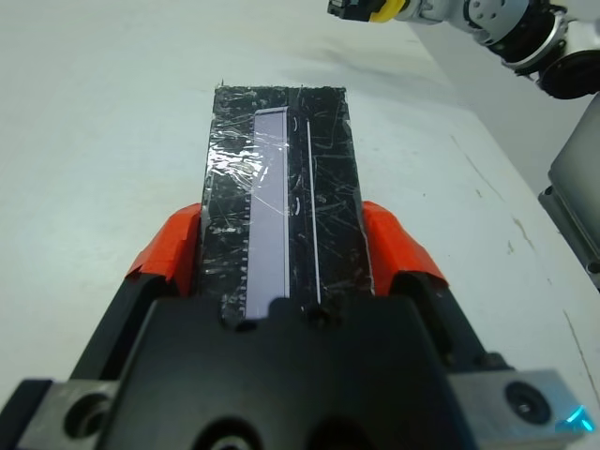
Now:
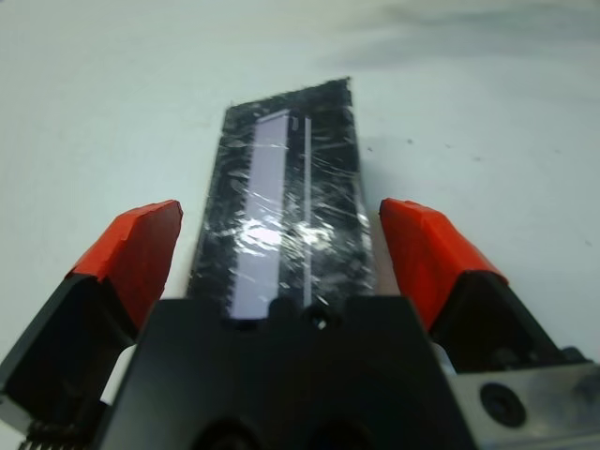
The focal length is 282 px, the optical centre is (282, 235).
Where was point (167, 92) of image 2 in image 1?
[155, 67]
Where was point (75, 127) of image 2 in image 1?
[66, 73]
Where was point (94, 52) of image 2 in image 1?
[74, 18]
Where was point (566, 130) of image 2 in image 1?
[415, 147]
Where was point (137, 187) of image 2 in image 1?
[139, 127]
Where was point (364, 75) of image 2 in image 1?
hidden
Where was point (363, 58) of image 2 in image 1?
[306, 84]
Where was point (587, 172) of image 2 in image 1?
[423, 168]
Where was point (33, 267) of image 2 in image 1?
[44, 167]
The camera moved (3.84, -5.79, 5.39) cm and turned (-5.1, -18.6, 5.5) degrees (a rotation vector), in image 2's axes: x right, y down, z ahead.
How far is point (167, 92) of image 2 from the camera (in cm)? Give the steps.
Match in image 1: (155, 67)
Lens distortion: small
Corrected for the turn = (155, 67) rotated by (5.1, 18.6, -5.5) degrees = (235, 58)
Disparity in x = 235 − 167 = 68 px
Pixels from centre = 235 − 282 = -47 px
Depth = (focal length × move right − pixels from centre × move ahead) / disparity = (282 × 3.84 − (-47) × 5.39) / 68 = (1082.88 − (-253.33)) / 68 = 1336.21 / 68 = 19.7 cm
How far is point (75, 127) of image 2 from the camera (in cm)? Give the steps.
Match in image 1: (66, 73)
Lens distortion: small
Corrected for the turn = (66, 73) rotated by (5.1, 18.6, -5.5) degrees = (166, 85)
Disparity in x = 166 − 75 = 91 px
Pixels from centre = 166 − 282 = -116 px
Depth = (focal length × move right − pixels from centre × move ahead) / disparity = (282 × 3.84 − (-116) × 5.39) / 91 = (1082.88 − (-625.24)) / 91 = 1708.12 / 91 = 18.8 cm
